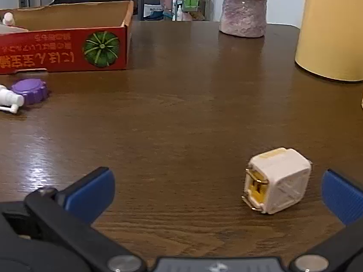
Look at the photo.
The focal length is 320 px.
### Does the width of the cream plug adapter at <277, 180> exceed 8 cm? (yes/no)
No

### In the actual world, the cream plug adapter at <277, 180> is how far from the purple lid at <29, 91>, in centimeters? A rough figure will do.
33 cm

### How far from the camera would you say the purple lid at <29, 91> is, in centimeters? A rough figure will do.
36 cm

